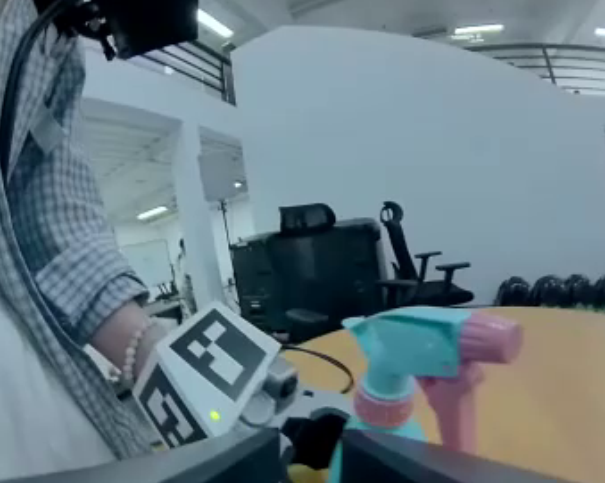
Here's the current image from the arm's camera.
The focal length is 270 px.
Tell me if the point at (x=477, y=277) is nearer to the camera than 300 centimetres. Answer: Yes.
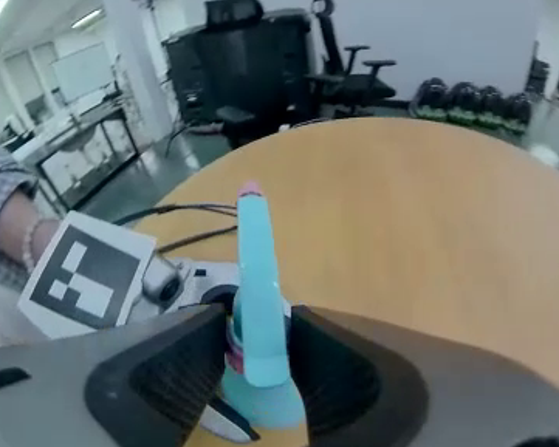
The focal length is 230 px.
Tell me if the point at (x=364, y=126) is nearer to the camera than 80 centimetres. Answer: Yes.
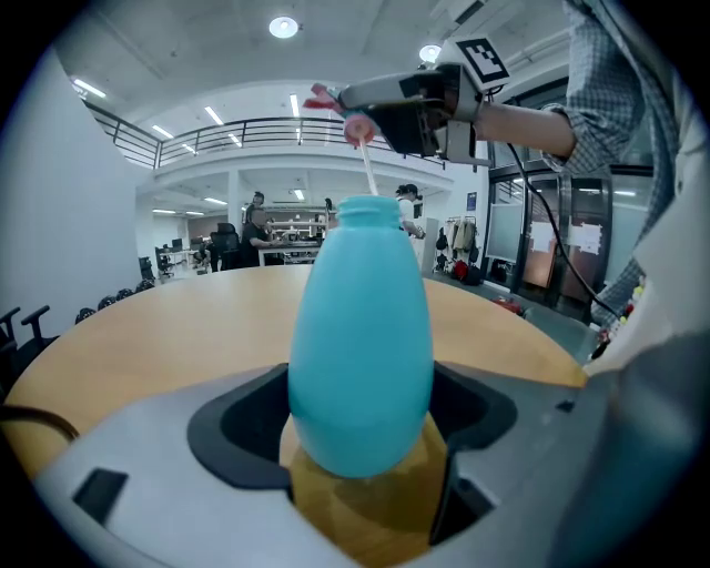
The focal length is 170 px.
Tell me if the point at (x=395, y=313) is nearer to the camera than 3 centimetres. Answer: No.
